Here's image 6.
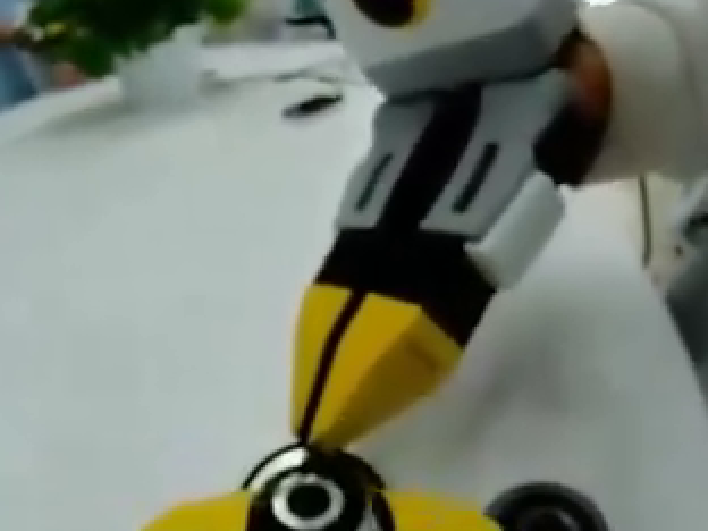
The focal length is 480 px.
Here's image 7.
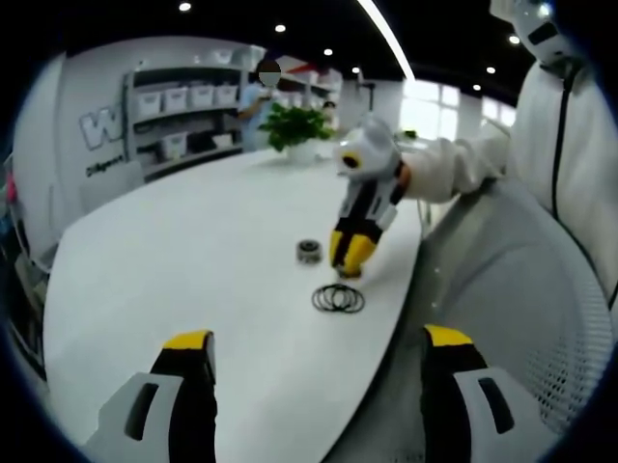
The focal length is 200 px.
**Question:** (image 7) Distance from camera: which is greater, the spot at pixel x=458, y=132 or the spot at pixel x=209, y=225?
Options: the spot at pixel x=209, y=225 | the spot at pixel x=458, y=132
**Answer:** the spot at pixel x=458, y=132

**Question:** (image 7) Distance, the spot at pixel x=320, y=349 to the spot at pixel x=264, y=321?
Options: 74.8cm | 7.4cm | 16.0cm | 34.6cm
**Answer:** 7.4cm

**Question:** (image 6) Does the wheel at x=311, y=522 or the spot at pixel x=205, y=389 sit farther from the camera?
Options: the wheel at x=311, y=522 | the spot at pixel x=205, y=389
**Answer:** the spot at pixel x=205, y=389

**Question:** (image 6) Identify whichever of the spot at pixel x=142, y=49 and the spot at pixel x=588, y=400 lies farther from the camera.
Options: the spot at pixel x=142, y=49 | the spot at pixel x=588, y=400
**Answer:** the spot at pixel x=142, y=49

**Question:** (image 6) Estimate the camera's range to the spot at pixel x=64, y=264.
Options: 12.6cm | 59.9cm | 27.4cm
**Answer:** 27.4cm

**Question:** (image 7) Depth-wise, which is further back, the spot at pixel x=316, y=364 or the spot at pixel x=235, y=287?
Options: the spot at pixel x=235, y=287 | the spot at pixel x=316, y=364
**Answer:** the spot at pixel x=235, y=287

